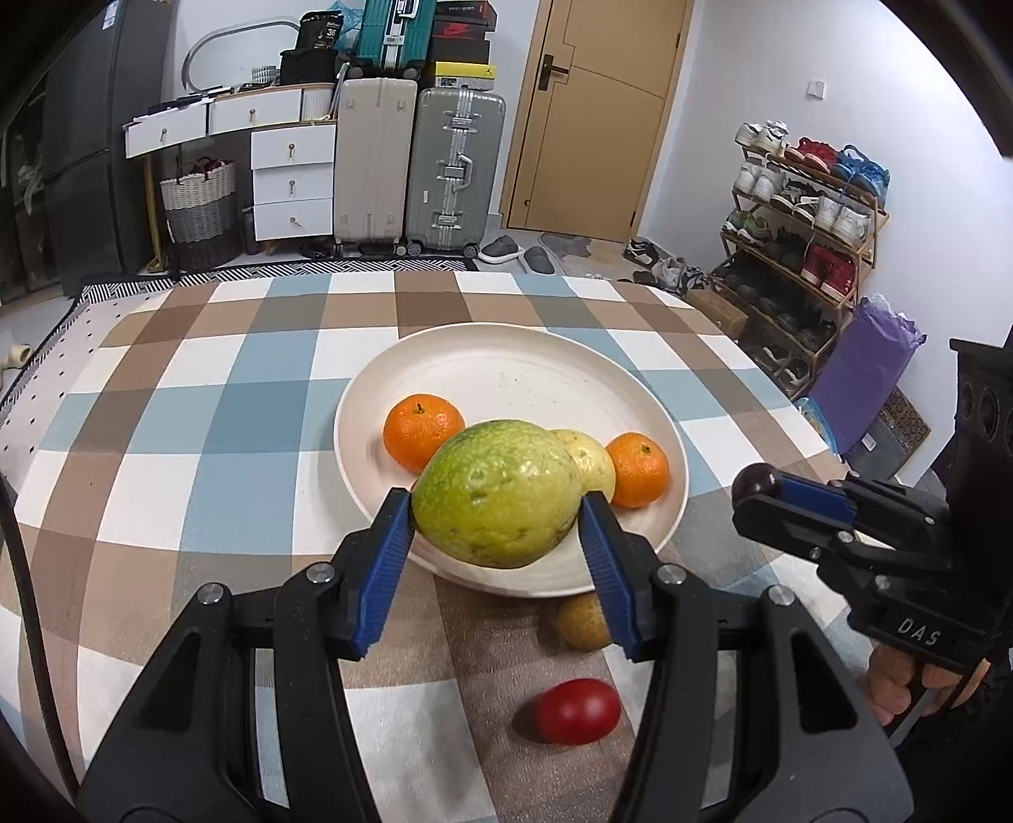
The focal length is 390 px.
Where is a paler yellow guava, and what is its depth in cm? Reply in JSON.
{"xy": [592, 466], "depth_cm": 16.3}
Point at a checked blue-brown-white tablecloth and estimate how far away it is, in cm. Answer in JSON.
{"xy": [209, 444], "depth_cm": 18.8}
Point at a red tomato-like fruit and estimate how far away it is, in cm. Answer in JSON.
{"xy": [578, 711], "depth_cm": 10.0}
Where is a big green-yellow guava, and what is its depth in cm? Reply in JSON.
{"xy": [497, 494], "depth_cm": 9.9}
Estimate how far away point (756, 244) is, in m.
1.347
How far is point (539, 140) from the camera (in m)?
2.023
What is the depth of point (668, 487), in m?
0.202
